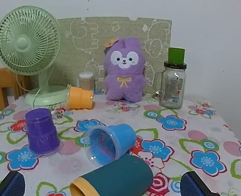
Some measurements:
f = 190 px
**Question:** Compute the norm of the vector from the green fan near (x=29, y=48) to the orange cup near (x=81, y=97). Answer in meters. Leave out the unit.
**Answer:** 0.209

**Question:** Can you tell how far the purple plush toy near (x=125, y=71) is from the camera? Answer in meters. Leave out the unit.
**Answer:** 0.594

**Question:** How far away does the green fan near (x=29, y=48) sit from the point where this was shot? Answer in meters. Leave out the unit.
**Answer:** 0.474

**Question:** What's the camera's distance to the toothpick holder near (x=87, y=80)? Answer in meters. Leave out the unit.
**Answer:** 0.665

**Question:** the depth at the green lid near (x=176, y=56)? Answer in meters. Leave out the unit.
**Answer:** 0.533

**Question:** At what distance from the camera does the orange cup near (x=81, y=97) appear? Answer in meters. Leave out the unit.
**Answer:** 0.527

**Question:** Could you tell me how far apart the toothpick holder near (x=87, y=80) and the purple plush toy near (x=125, y=71) really are? Answer in meters. Leave out the unit.
**Answer:** 0.153

**Question:** Looking at this photo, what's the depth of the purple cup near (x=42, y=132)? Answer in meters. Leave out the unit.
**Answer:** 0.322

